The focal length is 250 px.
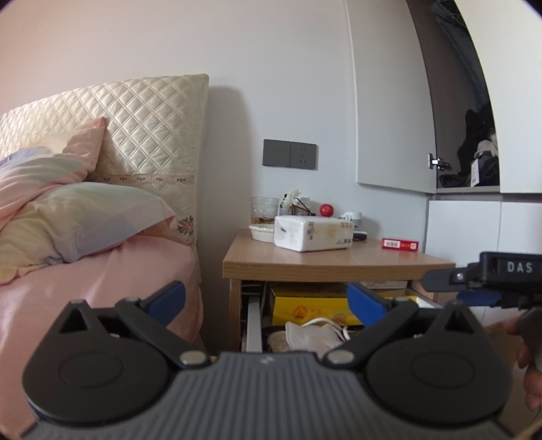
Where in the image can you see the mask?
(311, 333)

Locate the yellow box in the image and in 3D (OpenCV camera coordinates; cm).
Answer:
[305,310], at (5.5, 13.0, 36.6)

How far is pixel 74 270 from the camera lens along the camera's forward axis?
0.806 ft

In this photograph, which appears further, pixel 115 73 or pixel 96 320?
pixel 115 73

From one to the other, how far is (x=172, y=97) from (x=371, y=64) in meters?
0.73

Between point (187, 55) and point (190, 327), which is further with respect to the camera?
point (187, 55)

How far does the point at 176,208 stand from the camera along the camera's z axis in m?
0.63

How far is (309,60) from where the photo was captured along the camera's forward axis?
75.9 centimetres

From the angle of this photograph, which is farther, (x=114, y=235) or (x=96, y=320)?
(x=114, y=235)

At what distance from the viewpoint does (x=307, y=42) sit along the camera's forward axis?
75.1 centimetres

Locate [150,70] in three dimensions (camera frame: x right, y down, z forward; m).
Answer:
(-0.428, -0.561, 0.707)

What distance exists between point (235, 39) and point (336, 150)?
55.8cm

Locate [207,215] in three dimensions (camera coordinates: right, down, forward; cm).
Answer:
(-19.2, -3.0, 77.3)

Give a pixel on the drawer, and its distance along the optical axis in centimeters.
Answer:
(253, 322), 31.5 centimeters

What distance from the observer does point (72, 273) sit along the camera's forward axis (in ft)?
0.78

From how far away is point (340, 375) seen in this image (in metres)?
0.05

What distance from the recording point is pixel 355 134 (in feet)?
2.61

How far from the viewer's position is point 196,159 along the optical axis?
0.66 meters

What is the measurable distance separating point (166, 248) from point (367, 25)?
1111mm

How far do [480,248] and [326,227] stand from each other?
0.55 metres
